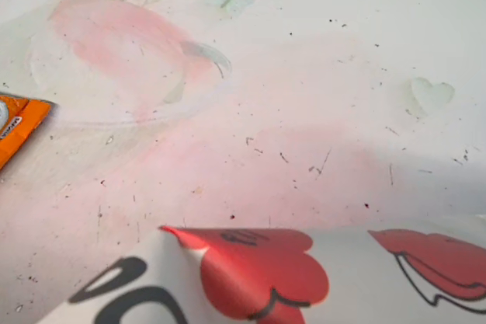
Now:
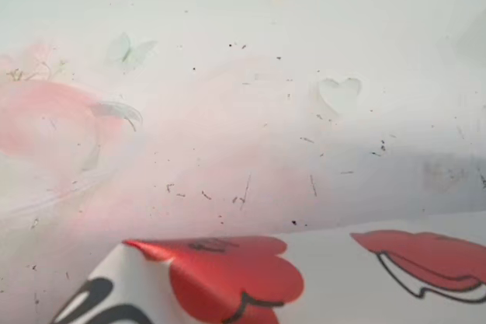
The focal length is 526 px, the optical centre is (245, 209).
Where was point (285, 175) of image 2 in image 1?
[364, 159]
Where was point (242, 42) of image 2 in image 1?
[343, 20]
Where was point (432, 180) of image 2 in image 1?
out of view
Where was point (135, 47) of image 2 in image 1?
out of view
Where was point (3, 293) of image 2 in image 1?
[68, 198]
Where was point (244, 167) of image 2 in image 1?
[325, 140]
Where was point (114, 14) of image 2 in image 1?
out of view
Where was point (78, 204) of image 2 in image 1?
[156, 133]
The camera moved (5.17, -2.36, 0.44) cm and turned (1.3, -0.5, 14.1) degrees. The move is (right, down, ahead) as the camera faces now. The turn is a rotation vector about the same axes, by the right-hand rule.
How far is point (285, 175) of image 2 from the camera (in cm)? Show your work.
Same point in image 1: (364, 159)
Lens distortion: small
Without the rotation = (364, 159) rotated by (-1.3, 0.5, -14.1) degrees = (354, 143)
Parallax in x = 354 - 285 = 69 px
Pixels from centre = 354 - 245 = 109 px
Depth = (focal length * move right - pixels from centre * move ahead) / parallax = (526 * 5.17 - 109 * 0.44) / 69 = (2719.42 - 47.96) / 69 = 2671.46 / 69 = 38.7 cm
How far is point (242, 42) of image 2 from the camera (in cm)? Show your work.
Same point in image 1: (343, 20)
Lens distortion: small, but non-square pixels can throw off triangulation
Estimated depth ~ 44.4 cm
